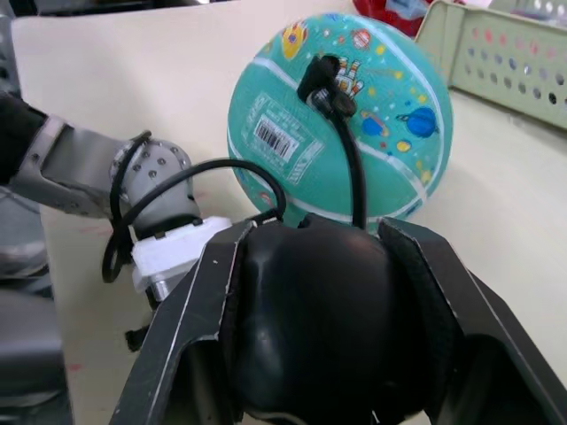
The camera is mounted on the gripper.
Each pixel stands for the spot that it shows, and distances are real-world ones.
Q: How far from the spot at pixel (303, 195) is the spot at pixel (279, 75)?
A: Around 8.1 cm, point to point.
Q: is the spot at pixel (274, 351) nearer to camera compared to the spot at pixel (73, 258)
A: Yes
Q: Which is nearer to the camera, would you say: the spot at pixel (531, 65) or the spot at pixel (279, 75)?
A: The spot at pixel (279, 75) is closer.
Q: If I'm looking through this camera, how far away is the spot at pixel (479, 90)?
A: 47.5 cm or so.
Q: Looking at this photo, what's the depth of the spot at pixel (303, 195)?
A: Around 23.7 cm.
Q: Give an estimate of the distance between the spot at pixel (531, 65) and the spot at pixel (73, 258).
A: Around 54.2 cm, point to point.
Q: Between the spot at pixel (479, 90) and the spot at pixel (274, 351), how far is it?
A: approx 53.1 cm
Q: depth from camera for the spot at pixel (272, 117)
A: Approximately 23.0 cm.
